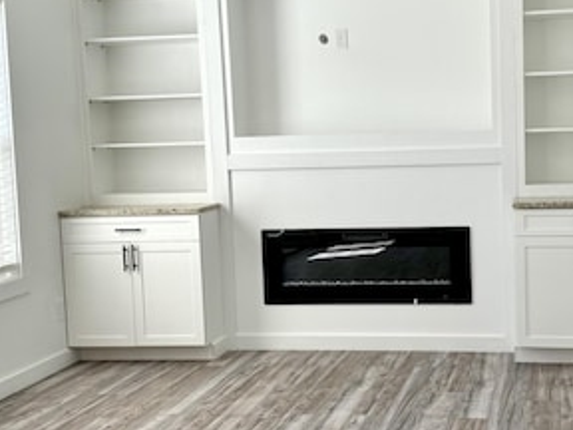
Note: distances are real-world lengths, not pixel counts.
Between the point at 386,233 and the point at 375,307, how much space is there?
0.45 meters

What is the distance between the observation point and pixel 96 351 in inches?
202

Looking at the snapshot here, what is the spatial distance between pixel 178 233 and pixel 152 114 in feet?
3.30

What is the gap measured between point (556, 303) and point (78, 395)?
101 inches

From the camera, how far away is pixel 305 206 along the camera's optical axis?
195 inches

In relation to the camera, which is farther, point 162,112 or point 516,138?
point 162,112

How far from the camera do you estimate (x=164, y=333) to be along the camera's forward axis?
4.92 m

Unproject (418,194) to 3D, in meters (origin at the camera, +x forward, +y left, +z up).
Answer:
(4.75, -0.78, 0.12)

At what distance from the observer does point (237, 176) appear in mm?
5073

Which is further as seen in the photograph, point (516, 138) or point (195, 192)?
point (195, 192)

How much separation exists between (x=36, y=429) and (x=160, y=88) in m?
2.32

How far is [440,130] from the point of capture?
475cm

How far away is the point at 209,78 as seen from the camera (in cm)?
502

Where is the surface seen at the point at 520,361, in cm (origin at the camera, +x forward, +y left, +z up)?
(443, -131, -82)

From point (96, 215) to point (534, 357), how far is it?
8.66 ft

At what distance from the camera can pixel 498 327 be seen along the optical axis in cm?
465

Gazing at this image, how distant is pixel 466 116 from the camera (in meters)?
4.84

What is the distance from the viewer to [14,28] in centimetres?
465

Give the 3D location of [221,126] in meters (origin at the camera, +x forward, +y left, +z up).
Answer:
(5.04, 0.38, 0.54)

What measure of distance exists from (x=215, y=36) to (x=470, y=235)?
193 cm
